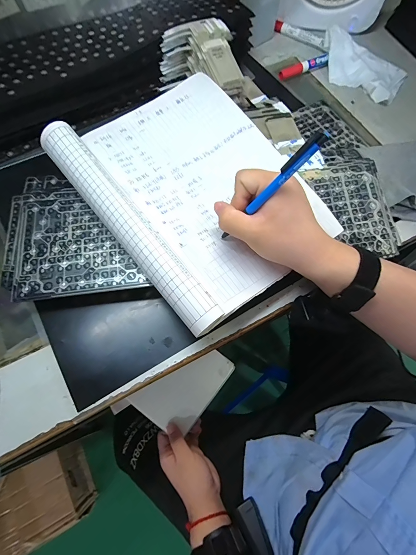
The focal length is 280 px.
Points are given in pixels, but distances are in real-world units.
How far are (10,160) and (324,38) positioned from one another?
0.566 meters

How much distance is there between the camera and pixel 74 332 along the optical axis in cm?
30.9

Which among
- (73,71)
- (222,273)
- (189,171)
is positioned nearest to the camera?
(222,273)

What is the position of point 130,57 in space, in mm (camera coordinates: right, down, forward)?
(-110, -313, 400)

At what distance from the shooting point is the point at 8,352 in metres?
0.304

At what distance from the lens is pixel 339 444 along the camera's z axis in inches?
15.24

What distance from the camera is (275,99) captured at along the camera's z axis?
46.4 centimetres

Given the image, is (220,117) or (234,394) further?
(234,394)

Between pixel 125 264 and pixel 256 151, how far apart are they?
0.216 metres

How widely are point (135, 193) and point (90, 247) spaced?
81mm

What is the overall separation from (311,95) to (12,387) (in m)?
0.596

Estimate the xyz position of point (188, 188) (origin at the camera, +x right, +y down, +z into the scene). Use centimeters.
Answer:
(-2.3, -10.7, 33.8)

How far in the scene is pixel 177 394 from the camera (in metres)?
0.460

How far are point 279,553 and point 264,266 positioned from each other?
0.397m

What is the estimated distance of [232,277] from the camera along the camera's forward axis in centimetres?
29.8

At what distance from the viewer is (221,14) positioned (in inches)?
16.58

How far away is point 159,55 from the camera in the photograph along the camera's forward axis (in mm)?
410

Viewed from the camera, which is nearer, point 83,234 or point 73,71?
point 83,234

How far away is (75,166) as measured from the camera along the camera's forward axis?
307 millimetres

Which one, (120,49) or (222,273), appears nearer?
(222,273)

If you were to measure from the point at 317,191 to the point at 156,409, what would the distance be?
1.314 ft

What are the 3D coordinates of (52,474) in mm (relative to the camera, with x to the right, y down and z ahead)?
(-445, 562, 801)

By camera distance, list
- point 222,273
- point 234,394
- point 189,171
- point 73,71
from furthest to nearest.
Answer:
point 234,394, point 73,71, point 189,171, point 222,273
